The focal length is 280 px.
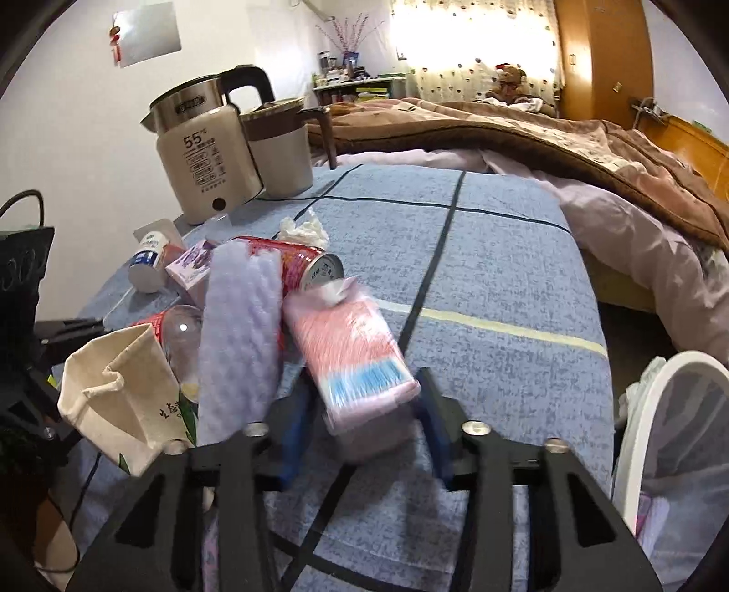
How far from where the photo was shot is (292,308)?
0.121m

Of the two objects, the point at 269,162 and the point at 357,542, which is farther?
the point at 269,162

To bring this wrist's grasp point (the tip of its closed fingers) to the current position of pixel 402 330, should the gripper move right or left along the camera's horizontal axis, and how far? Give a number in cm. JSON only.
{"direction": "right", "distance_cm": 2.3}

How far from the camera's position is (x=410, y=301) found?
0.184 m

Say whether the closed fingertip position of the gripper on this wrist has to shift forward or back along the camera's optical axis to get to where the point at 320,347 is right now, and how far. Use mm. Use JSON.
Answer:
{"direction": "back", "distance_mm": 26}

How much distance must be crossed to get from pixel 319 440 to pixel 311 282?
86 mm

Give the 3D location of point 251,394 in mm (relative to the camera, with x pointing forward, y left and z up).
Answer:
(104, 45, -35)

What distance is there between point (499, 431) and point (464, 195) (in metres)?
0.260

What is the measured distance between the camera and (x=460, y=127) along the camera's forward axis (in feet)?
1.531

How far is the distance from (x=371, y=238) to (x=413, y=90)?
2.570 metres

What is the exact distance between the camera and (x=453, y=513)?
93 mm

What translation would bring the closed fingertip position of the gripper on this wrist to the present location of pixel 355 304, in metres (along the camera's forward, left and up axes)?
(-0.008, 0.004, 0.037)

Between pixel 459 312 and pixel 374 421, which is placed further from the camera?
pixel 459 312

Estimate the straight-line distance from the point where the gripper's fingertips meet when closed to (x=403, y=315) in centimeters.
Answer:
6.2

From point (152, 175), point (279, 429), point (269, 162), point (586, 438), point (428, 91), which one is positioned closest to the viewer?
point (279, 429)

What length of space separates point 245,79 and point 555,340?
0.492m

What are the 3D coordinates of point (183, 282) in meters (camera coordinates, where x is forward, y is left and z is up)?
(0.183, 0.137, 0.019)

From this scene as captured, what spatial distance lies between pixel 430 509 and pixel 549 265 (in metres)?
0.198

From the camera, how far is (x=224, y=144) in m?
0.308

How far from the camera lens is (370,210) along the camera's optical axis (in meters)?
0.285

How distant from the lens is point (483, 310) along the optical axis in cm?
16.9

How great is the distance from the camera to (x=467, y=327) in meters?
0.162

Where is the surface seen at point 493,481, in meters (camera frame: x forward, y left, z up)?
(0.054, -0.032, -0.043)

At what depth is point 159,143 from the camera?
0.901 feet

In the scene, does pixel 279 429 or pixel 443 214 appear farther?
pixel 443 214

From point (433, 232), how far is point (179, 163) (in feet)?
1.138

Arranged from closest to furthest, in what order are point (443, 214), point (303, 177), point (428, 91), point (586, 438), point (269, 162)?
point (586, 438) < point (443, 214) < point (269, 162) < point (303, 177) < point (428, 91)
